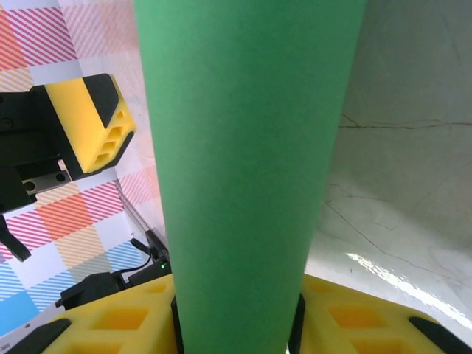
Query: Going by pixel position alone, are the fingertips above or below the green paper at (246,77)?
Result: below
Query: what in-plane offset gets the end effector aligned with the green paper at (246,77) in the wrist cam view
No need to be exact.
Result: 1 millimetre right; 67 millimetres up
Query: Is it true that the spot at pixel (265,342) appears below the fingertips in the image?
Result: yes
